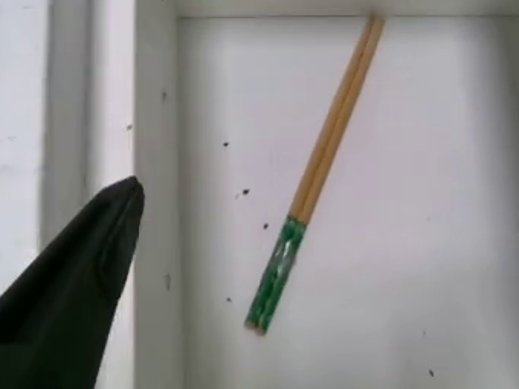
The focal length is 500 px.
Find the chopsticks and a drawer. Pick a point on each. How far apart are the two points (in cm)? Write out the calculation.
Chopsticks: pixel (327, 162), depth ≈ 31.9 cm
Drawer: pixel (502, 237), depth ≈ 31.6 cm
Difference in the image plane ≈ 12.1 cm
Depth difference = 31.9 - 31.6 = 0.3 cm
Distance = √(difference in the image plane² + depth difference²) = √(12.1² + 0.3²) = 12.1 cm
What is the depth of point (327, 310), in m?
0.301
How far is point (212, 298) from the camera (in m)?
0.301
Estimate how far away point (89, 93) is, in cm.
17.9
